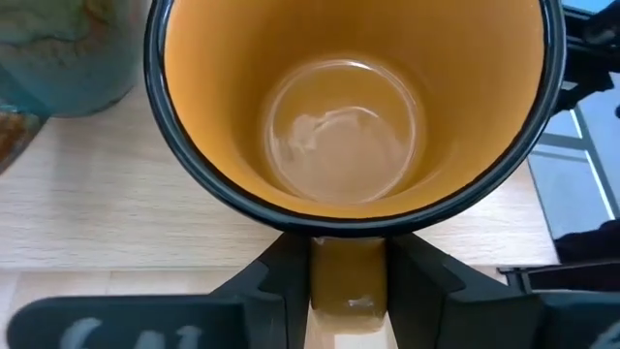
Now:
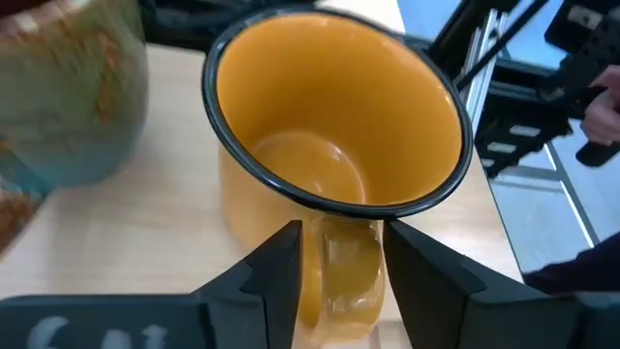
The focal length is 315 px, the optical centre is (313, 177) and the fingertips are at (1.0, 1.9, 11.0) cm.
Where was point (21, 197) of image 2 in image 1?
[16, 117]
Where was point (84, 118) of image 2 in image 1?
[73, 21]
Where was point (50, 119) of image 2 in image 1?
[32, 17]
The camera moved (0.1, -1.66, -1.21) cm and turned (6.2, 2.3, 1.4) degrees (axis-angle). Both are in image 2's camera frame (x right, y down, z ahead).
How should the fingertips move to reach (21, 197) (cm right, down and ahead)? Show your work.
Match in image 1: (16, 117)
Lens distortion: small
Without the rotation = (16, 117) rotated by (-6.2, -2.3, -1.4) degrees = (-5, 158)
Parallax in y = 158 - 197 = -39 px
Pixels from centre = 158 - 177 = -19 px
Depth = (focal length * move down - pixels from centre * move ahead) / parallax = (315 * (-1.66) - (-19) * (-1.21)) / (-39) = (-522.9 - 22.99) / (-39) = -545.89 / (-39) = 14.0 cm
Right of the camera = (x - centre x) * depth / focal length = (21 - 313) * 14.0 / 315 = -13.0 cm
Down from the camera = (y - centre y) * depth / focal length = (197 - 177) * 14.0 / 315 = 0.9 cm
Offset = (right, down, depth) - fingertips = (-13.0, 0.9, 14.0) - (1.0, 1.9, 11.0) = (-14.0, -1.0, 3.0) cm
Would the fingertips close on that exact spot? no
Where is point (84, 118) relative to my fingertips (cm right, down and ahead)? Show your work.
Match in image 1: (73, 21)
Lens distortion: small
Without the rotation = (73, 21) rotated by (-6.2, -2.3, -1.4) degrees = (61, 63)
Parallax in y = 63 - 118 = -55 px
Pixels from centre = 63 - 177 = -114 px
Depth = (focal length * move down - pixels from centre * move ahead) / parallax = (315 * (-1.66) - (-114) * (-1.21)) / (-55) = (-522.9 - 137.94) / (-55) = -660.84 / (-55) = 12.0 cm
Right of the camera = (x - centre x) * depth / focal length = (84 - 313) * 12.0 / 315 = -8.7 cm
Down from the camera = (y - centre y) * depth / focal length = (118 - 177) * 12.0 / 315 = -2.2 cm
Offset = (right, down, depth) - fingertips = (-8.7, -2.2, 12.0) - (1.0, 1.9, 11.0) = (-9.7, -4.1, 1.0) cm
Would the fingertips close on that exact spot? no
